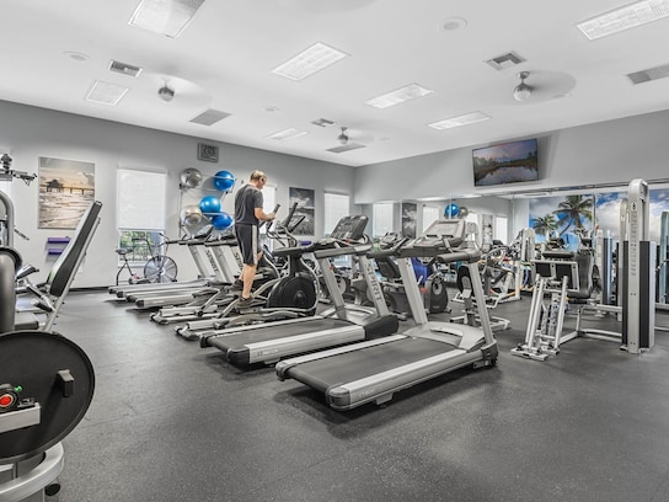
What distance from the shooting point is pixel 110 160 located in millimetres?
7914

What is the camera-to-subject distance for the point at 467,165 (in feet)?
30.6

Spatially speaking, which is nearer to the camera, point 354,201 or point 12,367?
point 12,367

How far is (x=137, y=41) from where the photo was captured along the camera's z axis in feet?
15.2

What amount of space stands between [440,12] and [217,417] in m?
4.15

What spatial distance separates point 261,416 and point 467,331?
6.67 ft

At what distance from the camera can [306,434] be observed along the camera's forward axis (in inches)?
89.7

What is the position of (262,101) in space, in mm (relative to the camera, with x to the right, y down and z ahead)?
(-1195, -2469, 6645)

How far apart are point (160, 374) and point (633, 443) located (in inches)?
126

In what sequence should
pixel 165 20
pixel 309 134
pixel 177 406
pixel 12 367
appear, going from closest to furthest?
1. pixel 12 367
2. pixel 177 406
3. pixel 165 20
4. pixel 309 134

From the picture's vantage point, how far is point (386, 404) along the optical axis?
2.72 metres

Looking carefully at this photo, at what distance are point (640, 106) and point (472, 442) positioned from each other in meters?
6.86

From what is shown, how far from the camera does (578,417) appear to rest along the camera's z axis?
8.46 ft

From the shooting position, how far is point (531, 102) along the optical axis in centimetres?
630

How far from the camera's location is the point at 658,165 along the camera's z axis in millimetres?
6733

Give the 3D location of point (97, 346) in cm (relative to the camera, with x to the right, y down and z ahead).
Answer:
(-239, 96, 401)

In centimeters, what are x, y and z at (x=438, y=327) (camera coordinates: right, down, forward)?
(98, 73, 384)

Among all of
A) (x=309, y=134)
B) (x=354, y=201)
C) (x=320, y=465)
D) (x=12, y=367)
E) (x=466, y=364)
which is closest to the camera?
(x=12, y=367)

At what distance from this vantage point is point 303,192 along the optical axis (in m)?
10.9

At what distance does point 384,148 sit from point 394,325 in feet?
20.6

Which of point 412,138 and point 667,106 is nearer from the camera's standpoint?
point 667,106

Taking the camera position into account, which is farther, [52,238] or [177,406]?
[52,238]

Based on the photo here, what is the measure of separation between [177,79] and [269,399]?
4921 mm
